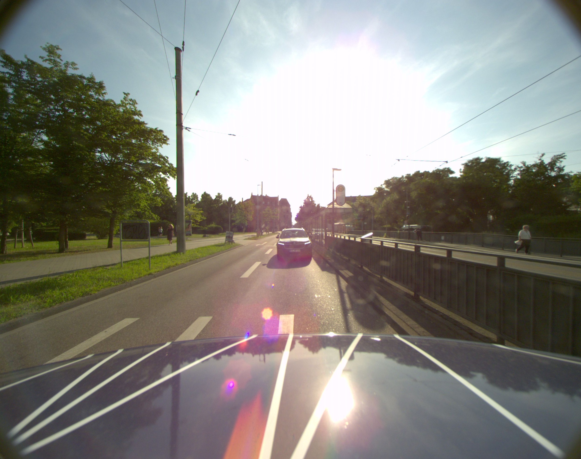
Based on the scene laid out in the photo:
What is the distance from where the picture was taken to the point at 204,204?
6322 cm

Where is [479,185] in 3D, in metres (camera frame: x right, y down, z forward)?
(24.92, -6.13, 27.12)

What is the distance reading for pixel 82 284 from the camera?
5.62 meters

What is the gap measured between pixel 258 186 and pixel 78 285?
97.4 ft

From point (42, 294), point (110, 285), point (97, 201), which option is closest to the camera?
point (42, 294)

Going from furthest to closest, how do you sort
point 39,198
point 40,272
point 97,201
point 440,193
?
1. point 440,193
2. point 97,201
3. point 39,198
4. point 40,272

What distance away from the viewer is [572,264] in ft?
27.4

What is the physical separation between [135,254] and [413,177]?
164ft

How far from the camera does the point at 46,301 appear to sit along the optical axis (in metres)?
4.48

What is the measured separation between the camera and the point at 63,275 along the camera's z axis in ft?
21.7

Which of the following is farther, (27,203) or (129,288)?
(27,203)

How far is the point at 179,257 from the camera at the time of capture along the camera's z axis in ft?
35.7

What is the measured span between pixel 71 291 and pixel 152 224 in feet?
111

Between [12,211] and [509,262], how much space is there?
26.3 m

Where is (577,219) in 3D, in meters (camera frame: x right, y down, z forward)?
(25.44, -1.07, 18.13)

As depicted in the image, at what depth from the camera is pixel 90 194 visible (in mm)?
12579

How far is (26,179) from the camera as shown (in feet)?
31.5

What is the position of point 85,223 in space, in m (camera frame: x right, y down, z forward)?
(-11.85, -0.49, 11.70)

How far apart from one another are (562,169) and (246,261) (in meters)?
47.9

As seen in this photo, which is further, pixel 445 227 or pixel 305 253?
pixel 445 227

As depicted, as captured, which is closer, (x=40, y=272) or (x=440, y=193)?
(x=40, y=272)

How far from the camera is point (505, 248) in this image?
13.4 metres

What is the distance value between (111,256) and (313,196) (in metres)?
23.5
